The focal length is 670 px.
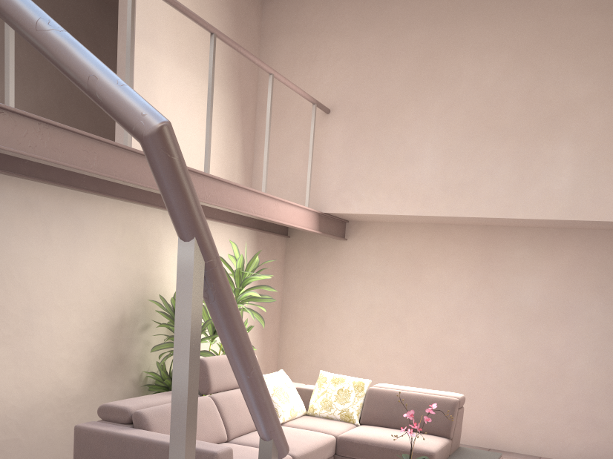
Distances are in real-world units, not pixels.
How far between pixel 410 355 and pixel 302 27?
340 centimetres

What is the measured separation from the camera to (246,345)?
1167 mm

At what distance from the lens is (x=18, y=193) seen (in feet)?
14.4

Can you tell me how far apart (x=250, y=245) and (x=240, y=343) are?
5.94 m

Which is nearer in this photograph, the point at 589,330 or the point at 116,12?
the point at 589,330

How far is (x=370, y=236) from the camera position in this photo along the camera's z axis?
7.41 m

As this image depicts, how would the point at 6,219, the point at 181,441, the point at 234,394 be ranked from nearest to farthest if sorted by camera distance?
the point at 181,441 → the point at 6,219 → the point at 234,394

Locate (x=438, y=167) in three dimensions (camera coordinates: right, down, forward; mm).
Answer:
(1205, -544, 6496)

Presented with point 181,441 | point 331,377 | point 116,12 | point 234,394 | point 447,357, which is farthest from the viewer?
point 116,12

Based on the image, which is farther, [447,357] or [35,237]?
[447,357]

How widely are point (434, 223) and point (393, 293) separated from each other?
2.70ft

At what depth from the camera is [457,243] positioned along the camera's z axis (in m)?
7.02

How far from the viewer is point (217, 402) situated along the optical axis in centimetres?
462

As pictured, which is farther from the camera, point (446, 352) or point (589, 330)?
point (446, 352)

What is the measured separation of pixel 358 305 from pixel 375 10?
9.21ft

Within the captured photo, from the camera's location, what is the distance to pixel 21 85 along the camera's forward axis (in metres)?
6.81

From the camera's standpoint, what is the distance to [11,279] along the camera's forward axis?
14.1 feet

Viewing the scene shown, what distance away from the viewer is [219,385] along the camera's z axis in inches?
187

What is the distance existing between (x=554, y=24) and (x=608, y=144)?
1.11 meters

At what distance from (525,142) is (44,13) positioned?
5.63 meters

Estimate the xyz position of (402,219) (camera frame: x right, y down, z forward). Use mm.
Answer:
(955, -91, 6926)

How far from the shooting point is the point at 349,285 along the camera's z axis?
7444 mm

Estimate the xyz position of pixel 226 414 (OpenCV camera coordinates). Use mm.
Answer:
(-569, 1285, 4619)
